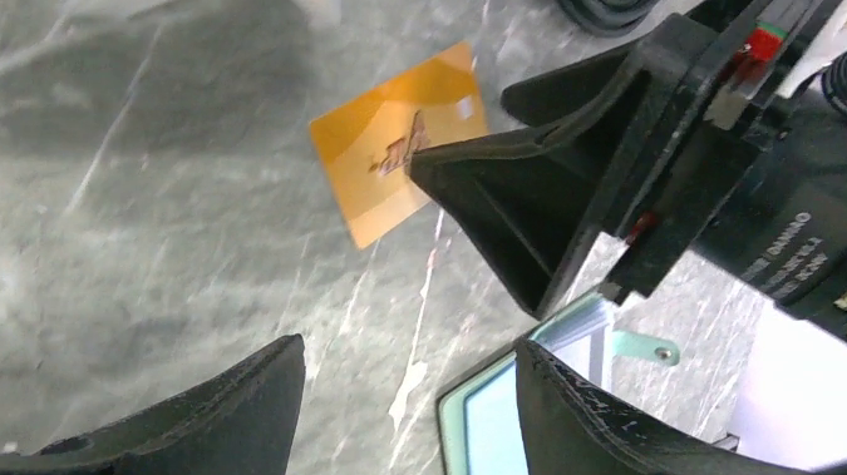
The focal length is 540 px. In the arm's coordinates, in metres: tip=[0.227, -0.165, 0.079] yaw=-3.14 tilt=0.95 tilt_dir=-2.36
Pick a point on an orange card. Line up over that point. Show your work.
Orange card: at (418, 112)
Spot straight below the gripper: (279, 293)
Offset right in the picture ≈ 0.065 m
Offset up in the picture ≈ 0.065 m
Picture right, in the arm's axes = (cos(yaw), sin(yaw)) = (cos(-3.14), sin(-3.14)) = (-1.000, -0.002)
Picture up, in the arm's axes = (-sin(yaw), cos(yaw)) = (0.002, -1.000)
Move = offset right × picture right + offset up × picture up = 0.065 × (-1.000, -0.002) + 0.065 × (0.002, -1.000) = (-0.065, -0.065) m
New position = tip + move = (0.227, -0.165) + (-0.065, -0.065) = (0.162, -0.230) m
Length of the move = √((-0.065)² + (-0.065)²) = 0.092 m
Lined up to begin with (within 0.02 m)? 0.092 ≥ 0.02, so no
